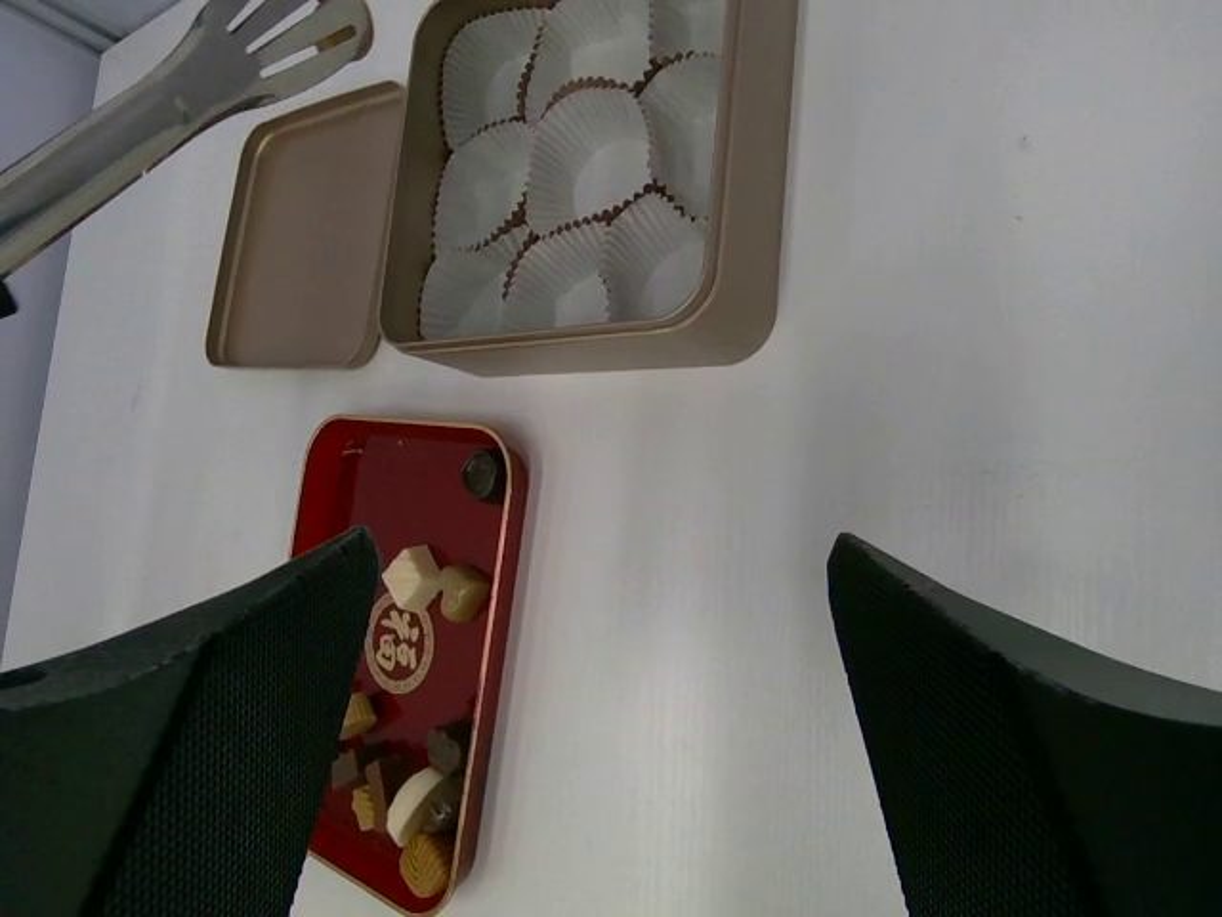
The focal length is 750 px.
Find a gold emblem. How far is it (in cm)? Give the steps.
Pixel: (396, 639)
Endpoints: (399, 608), (399, 692)
Size in the image = 692 - 608 = 84 px
Actual size ~ 4.5 cm
Distance from the camera = focal length * actual size / size in the image = 750 * 4.5 / 84 = 40.2 cm
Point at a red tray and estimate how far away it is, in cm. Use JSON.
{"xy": [388, 476], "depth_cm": 43.1}
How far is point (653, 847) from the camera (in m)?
0.311
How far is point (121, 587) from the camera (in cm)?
59.6
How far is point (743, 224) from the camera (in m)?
0.281
